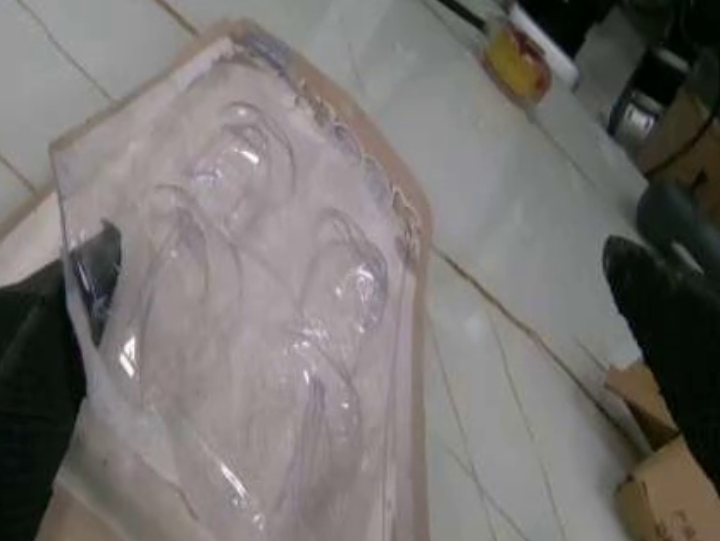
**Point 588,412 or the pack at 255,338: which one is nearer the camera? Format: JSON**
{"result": "pack at 255,338"}

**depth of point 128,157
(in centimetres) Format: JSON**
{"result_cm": 15.0}

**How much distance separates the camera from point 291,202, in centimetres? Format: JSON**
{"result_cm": 19.2}

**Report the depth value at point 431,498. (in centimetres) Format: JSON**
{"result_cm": 16.4}

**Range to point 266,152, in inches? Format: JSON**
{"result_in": 7.7}

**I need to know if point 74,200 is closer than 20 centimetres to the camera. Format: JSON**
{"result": true}

